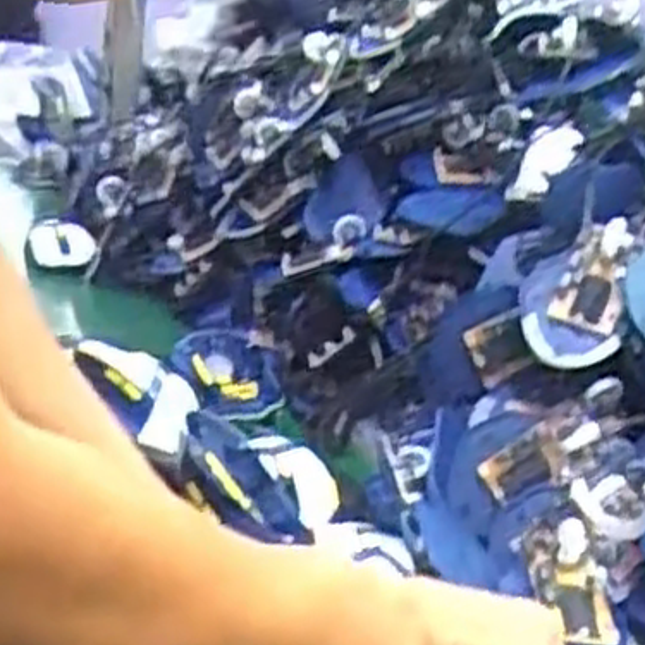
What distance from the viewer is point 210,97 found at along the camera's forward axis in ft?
4.756

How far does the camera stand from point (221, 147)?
131.2 centimetres

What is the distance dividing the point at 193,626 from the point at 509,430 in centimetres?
44.5

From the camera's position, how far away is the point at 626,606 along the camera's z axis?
2.494 ft

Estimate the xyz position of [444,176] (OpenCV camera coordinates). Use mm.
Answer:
(111, -133, 1106)

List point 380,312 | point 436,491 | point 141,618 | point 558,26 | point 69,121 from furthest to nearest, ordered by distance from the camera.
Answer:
point 69,121 → point 558,26 → point 380,312 → point 436,491 → point 141,618

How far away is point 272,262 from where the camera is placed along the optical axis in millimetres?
1224

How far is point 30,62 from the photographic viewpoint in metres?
2.303

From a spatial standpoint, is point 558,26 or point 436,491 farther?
point 558,26

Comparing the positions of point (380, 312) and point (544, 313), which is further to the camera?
point (380, 312)

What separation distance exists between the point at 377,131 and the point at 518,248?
0.882 feet

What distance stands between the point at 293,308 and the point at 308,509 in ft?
1.061

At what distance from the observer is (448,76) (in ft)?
4.049

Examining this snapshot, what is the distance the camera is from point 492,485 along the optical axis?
0.813 metres

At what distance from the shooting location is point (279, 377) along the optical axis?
1041mm

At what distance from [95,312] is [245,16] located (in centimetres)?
47.7

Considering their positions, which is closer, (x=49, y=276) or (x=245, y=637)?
(x=245, y=637)

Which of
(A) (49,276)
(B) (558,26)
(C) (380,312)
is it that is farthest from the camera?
(A) (49,276)

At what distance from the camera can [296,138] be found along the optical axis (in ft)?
3.874

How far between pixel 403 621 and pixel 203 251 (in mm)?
779

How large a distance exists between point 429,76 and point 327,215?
0.174m

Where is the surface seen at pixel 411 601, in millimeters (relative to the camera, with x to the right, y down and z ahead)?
(42, 131, 560)

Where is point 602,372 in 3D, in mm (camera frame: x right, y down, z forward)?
(199, 35, 849)
